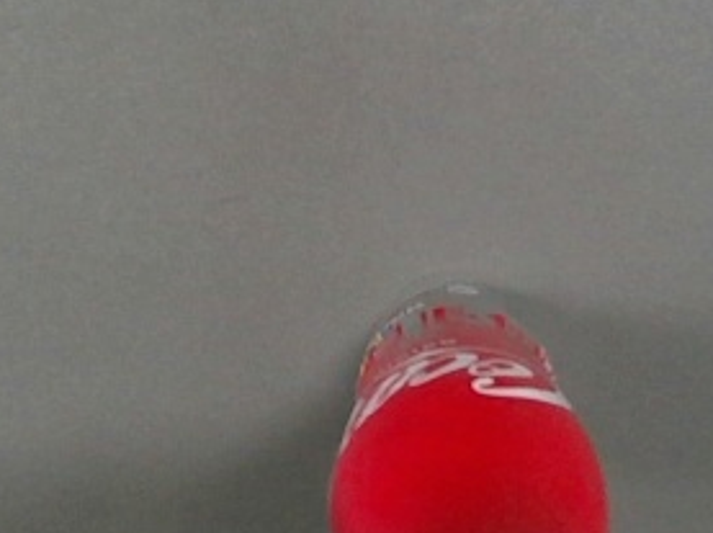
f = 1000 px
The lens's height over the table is 28 cm.
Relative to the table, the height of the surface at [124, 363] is 0 cm.
